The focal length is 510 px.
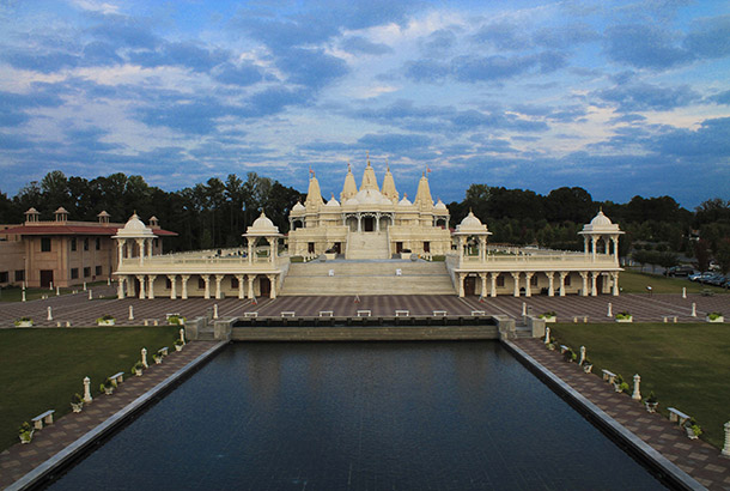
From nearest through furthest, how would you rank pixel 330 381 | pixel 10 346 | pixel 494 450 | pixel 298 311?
1. pixel 494 450
2. pixel 330 381
3. pixel 10 346
4. pixel 298 311

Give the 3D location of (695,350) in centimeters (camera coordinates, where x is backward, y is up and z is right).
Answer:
(-2628, -542, 1712)

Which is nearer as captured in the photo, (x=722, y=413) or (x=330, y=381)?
(x=722, y=413)

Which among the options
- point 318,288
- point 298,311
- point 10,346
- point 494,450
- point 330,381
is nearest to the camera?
point 494,450

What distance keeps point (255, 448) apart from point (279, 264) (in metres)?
31.7

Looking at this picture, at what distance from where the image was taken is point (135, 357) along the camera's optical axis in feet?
87.6

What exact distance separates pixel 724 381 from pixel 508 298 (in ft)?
76.2

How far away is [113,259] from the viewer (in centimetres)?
6438

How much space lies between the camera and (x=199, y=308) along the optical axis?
40438mm

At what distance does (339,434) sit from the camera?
17.9 m

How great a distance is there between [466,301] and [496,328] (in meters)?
11.6

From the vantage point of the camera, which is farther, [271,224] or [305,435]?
[271,224]

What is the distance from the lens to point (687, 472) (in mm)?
13945

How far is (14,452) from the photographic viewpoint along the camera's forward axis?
15562mm

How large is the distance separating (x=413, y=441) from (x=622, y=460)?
655 cm

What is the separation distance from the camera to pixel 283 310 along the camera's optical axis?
38438 millimetres

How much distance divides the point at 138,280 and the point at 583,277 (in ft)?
136

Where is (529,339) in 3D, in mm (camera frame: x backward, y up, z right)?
(-30406, -5624, 9852)

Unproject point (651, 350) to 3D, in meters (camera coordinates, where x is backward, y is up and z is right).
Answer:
(-26.55, -5.47, 14.98)

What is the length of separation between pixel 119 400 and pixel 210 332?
11051mm

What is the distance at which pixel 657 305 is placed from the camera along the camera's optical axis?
39125mm

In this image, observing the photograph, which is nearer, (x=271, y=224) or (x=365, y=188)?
(x=271, y=224)

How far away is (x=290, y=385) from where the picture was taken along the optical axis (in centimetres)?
2331
